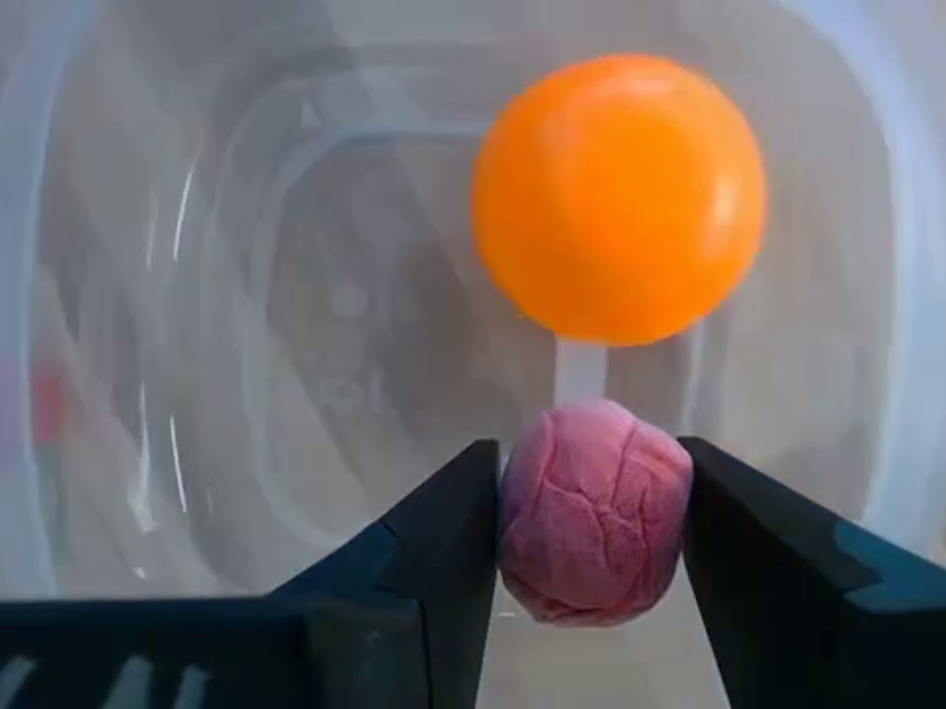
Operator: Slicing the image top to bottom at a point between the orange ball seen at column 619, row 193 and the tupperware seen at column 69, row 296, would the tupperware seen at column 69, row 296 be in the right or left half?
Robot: left
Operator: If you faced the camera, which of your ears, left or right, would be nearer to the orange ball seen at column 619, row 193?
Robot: left
